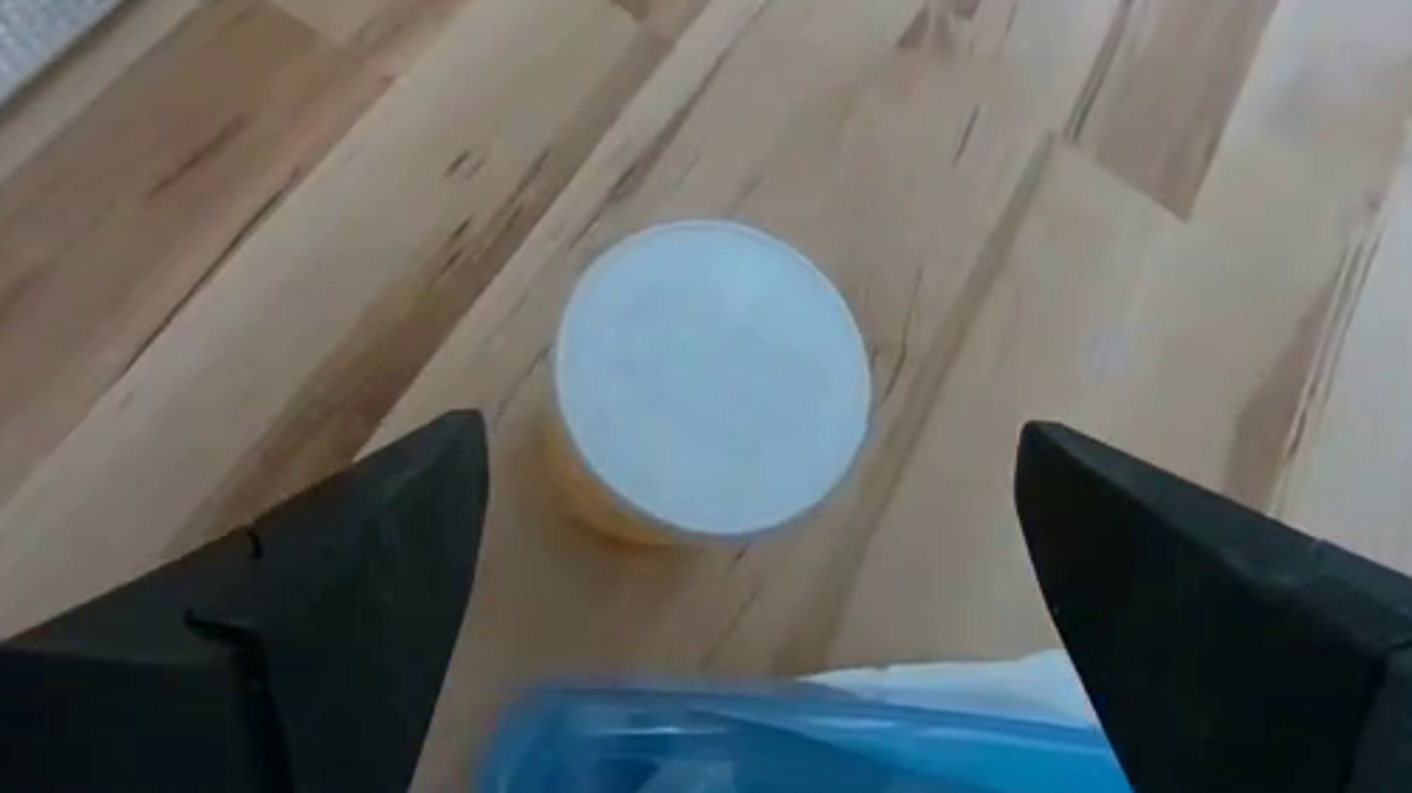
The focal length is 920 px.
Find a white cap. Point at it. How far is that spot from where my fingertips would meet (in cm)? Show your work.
Where the fingertips would meet: pixel (769, 466), depth ≈ 11.0 cm
White cap: pixel (713, 379), depth ≈ 12.5 cm
Forward = object depth - fingertip depth = 12.5 - 11.0 = 1.5 cm
Right of the fingertips ≈ -0.6 cm
Down from the fingertips ≈ -0.9 cm
Straight-line distance = √(forward² + right² + down²) = √(1.5² + (-0.6)² + (-0.9)²) = 1.8 cm
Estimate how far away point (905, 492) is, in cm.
19.6
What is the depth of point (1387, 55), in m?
0.273
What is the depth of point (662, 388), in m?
0.123
